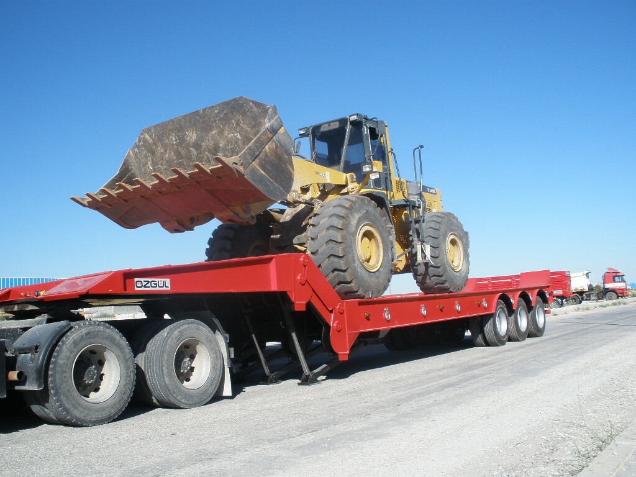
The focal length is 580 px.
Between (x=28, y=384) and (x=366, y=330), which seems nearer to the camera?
(x=28, y=384)

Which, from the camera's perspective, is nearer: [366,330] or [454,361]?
[366,330]

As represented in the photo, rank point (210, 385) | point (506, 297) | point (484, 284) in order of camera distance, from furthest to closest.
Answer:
point (484, 284) → point (506, 297) → point (210, 385)

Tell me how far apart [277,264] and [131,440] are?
8.97 ft

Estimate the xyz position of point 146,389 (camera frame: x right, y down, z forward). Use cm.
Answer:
(-182, 160, 610)

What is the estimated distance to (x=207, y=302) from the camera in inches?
293

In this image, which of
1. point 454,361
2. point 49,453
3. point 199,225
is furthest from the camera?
point 454,361

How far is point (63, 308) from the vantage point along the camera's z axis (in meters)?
5.89

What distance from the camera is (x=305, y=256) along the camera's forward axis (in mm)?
7305

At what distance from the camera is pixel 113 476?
3.94 meters

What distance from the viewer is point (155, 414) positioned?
6.05 metres

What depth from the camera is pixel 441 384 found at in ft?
24.9

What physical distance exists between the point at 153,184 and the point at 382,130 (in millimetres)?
4628

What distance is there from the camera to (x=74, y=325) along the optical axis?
17.9ft

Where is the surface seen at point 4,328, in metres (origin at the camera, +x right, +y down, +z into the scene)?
(-2.98, 0.86, 5.47)

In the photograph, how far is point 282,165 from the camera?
745 centimetres

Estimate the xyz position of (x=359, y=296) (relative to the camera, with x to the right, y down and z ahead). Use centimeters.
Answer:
(61, 84, 834)

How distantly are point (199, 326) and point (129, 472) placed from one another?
2679 millimetres

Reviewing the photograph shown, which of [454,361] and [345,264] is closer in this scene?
[345,264]

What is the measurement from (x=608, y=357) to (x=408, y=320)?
3.65 metres

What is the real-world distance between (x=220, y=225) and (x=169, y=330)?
346 centimetres

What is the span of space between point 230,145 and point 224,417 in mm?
3287

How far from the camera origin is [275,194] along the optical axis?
7.31m
